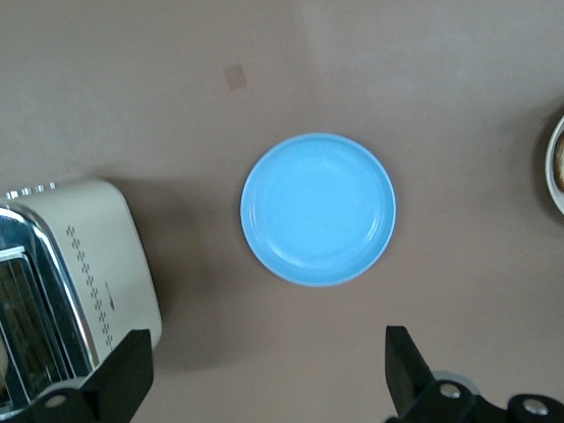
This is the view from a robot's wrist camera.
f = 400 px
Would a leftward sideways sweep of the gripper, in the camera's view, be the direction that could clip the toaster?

yes

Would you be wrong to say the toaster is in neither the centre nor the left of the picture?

yes

